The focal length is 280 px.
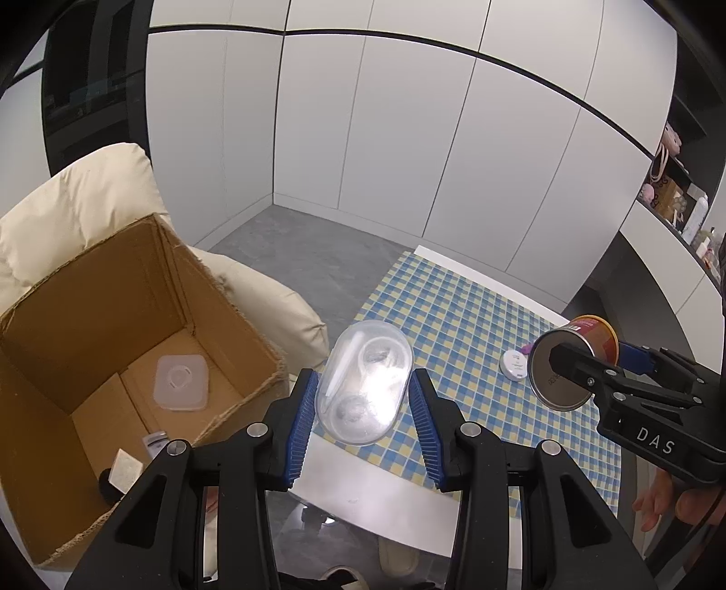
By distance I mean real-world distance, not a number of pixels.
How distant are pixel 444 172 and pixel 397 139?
0.859ft

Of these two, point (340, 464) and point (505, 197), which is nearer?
point (340, 464)

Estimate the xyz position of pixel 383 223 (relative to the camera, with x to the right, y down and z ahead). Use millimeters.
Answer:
(116, -430, 1403)

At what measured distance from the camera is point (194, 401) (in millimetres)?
310

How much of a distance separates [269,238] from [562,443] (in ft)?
4.58

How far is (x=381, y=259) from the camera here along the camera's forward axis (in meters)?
1.34

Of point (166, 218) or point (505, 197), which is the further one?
point (505, 197)

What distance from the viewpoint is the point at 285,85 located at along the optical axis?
1.03 m

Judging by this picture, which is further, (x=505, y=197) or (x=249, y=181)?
(x=249, y=181)

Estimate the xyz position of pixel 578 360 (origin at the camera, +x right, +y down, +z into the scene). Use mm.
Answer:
(127, 31, 124)

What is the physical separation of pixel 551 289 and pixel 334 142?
135.3 centimetres

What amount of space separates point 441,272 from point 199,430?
1.717 ft

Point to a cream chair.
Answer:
(82, 200)

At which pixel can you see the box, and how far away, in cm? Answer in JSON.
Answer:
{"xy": [136, 309], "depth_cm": 30.2}

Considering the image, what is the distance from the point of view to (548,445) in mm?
61

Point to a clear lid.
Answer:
[182, 384]

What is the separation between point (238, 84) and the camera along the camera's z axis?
2.689ft

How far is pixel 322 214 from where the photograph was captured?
1.50m

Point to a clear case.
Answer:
(363,386)

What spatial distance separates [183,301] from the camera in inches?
13.94

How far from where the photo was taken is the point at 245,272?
364 millimetres
